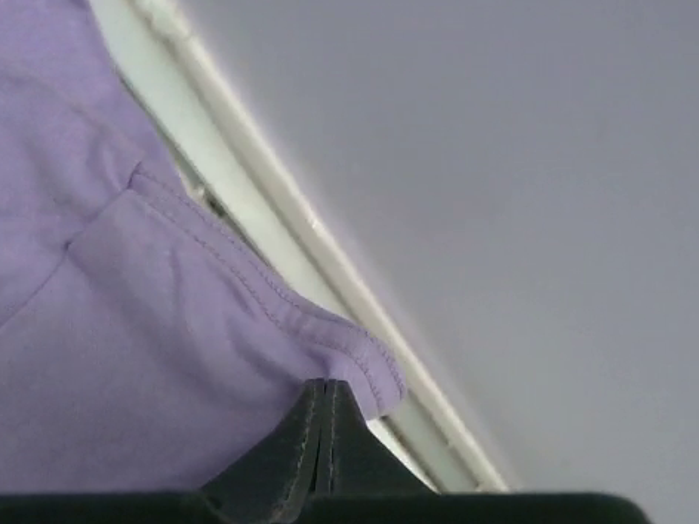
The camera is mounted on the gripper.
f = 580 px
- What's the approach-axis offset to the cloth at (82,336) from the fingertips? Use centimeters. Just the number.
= 1.7
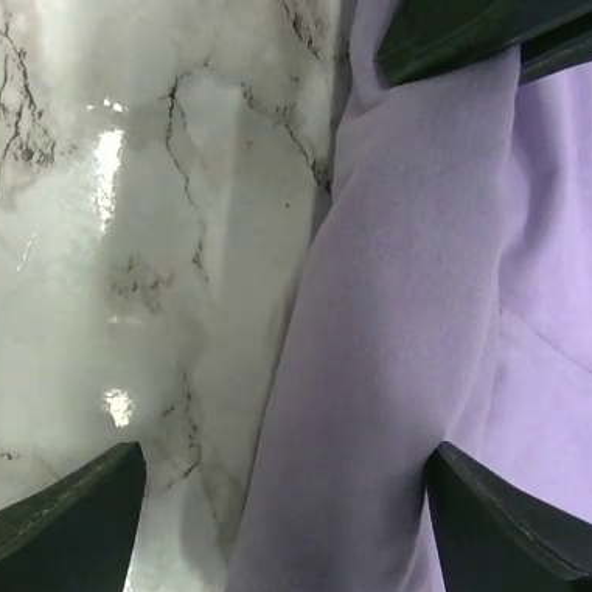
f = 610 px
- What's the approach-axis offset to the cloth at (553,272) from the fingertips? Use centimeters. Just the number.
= 8.2
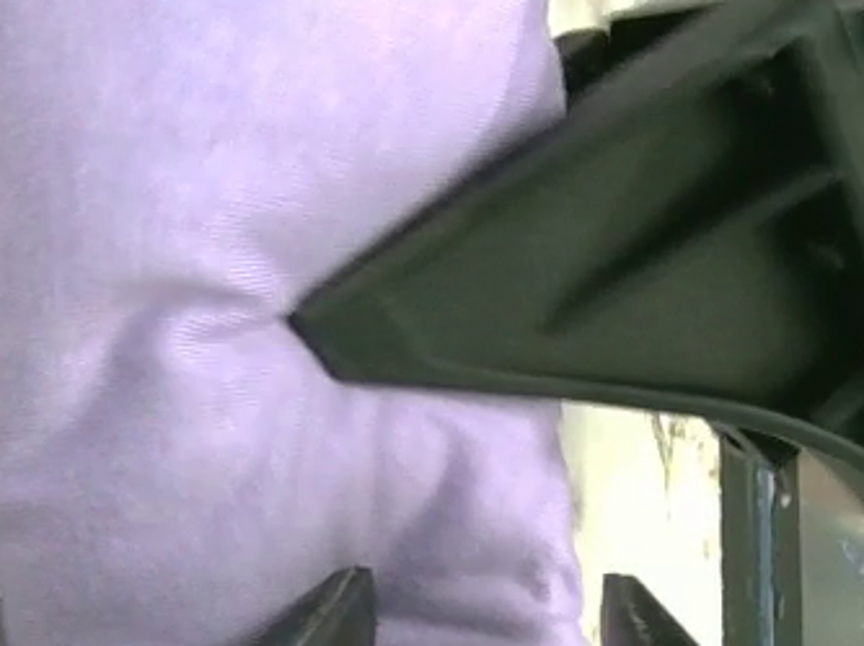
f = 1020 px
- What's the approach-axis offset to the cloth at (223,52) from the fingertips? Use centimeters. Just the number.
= 3.0
